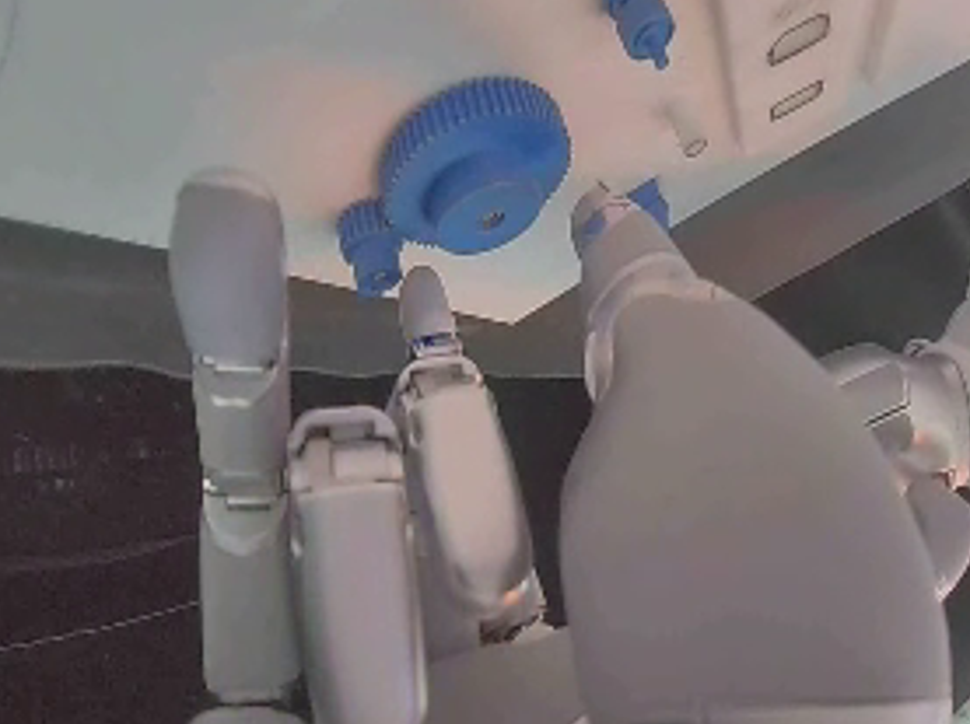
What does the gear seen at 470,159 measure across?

I'd put it at 5.8 cm.

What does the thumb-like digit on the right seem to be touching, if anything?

Possibly a small, partly hidden blue part

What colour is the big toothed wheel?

The big toothed wheel is blue.

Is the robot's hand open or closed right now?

The hand looks partly open, with its fingers and thumb spread apart.

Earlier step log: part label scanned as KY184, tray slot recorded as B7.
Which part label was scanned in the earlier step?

The part label scanned was KY184.

